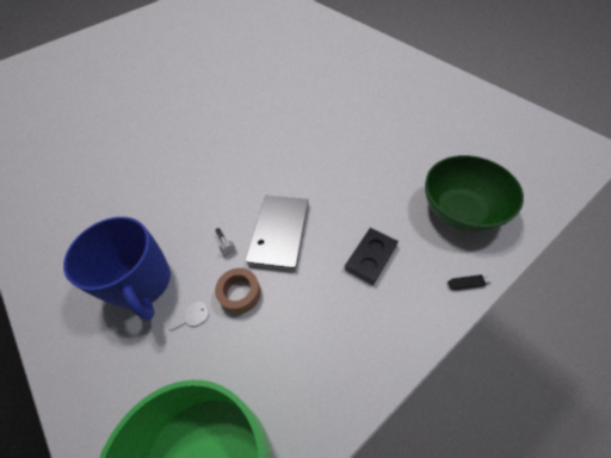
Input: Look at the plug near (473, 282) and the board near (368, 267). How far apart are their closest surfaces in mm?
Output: about 70 mm
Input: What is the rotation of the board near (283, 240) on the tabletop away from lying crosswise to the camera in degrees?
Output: about 81°
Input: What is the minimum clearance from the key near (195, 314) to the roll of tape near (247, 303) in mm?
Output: about 16 mm
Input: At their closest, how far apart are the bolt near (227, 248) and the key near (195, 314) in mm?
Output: about 63 mm
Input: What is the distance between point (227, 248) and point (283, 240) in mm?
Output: about 71 mm
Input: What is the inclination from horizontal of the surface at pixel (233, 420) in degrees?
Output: about 0°
